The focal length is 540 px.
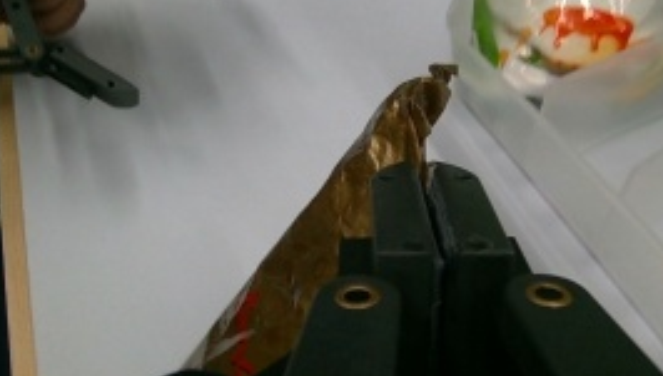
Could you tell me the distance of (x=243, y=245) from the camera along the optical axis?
265 mm

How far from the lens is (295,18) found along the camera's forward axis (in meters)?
0.36

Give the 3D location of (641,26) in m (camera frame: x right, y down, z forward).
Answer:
(0.141, -0.074, 0.232)

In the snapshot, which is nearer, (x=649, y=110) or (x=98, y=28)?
(x=649, y=110)

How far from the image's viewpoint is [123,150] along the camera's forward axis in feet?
1.02

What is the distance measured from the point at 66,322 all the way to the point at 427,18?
26.8 centimetres

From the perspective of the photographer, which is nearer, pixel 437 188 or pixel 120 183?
pixel 437 188

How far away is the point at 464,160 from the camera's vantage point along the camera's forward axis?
0.28 metres

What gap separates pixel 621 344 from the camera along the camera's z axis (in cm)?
5.8

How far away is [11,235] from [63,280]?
52mm

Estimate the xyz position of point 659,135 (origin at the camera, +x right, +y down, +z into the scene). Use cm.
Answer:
(17.3, -2.8, 27.1)

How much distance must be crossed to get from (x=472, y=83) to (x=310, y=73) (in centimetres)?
10.5

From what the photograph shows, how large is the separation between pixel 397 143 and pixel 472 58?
0.417 feet

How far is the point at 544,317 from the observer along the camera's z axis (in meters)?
0.06

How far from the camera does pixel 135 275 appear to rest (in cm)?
26.3

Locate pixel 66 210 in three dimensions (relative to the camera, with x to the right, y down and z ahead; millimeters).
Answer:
(-136, 11, 292)

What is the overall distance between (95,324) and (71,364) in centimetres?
1.8

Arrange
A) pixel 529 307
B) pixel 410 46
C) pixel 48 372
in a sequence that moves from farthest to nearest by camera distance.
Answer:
pixel 410 46, pixel 48 372, pixel 529 307

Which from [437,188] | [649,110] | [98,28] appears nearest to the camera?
[437,188]

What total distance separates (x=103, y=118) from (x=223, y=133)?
76mm

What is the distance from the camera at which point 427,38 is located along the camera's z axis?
33.8cm

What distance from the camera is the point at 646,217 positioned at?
0.24m

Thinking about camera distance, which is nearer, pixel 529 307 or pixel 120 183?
pixel 529 307
